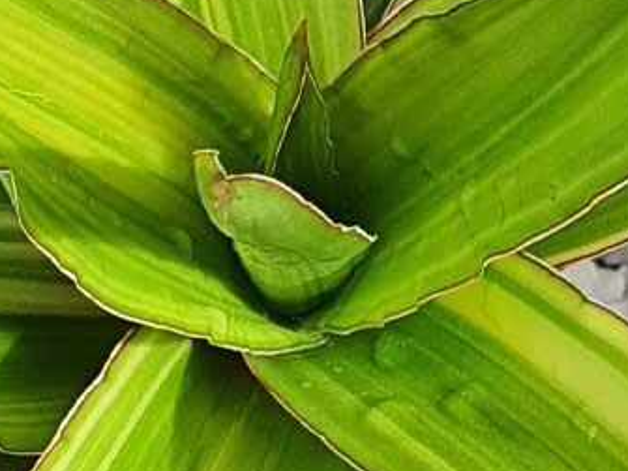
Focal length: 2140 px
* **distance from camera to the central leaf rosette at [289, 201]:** 41.2 centimeters
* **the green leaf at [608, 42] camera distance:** 42.0 centimeters
